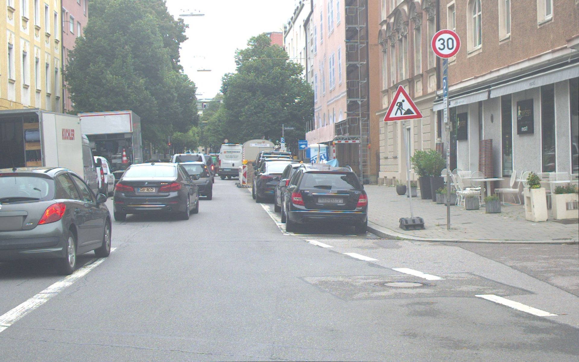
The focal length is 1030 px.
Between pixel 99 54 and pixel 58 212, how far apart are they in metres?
54.8

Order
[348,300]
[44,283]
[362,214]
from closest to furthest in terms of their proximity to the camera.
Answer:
[348,300]
[44,283]
[362,214]

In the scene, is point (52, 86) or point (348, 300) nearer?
point (348, 300)

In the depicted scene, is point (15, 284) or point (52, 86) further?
point (52, 86)

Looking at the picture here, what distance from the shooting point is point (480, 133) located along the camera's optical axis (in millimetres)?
34300

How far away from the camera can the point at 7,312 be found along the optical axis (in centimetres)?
1063

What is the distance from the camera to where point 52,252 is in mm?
13368

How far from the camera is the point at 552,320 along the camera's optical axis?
32.7ft

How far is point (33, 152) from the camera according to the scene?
104 ft

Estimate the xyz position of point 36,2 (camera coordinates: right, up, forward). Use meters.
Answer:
(-14.46, 9.99, 59.53)

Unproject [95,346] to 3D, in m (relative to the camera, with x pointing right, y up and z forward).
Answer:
(-1.60, -1.40, 8.59)

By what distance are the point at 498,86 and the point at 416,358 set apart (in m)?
24.6

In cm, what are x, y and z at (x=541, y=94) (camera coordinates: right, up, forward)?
(672, 217, 2731)

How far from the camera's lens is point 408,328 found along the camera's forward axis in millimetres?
9415

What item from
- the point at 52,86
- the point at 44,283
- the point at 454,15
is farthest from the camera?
the point at 52,86

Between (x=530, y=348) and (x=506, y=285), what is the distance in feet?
13.4

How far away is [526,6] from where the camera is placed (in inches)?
1115

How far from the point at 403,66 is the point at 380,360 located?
139 ft

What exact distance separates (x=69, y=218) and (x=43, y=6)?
50398 millimetres

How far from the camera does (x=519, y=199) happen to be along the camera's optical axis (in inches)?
1166

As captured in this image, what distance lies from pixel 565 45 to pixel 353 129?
43663mm

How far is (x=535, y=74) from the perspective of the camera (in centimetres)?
2776

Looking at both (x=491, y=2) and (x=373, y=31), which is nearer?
(x=491, y=2)
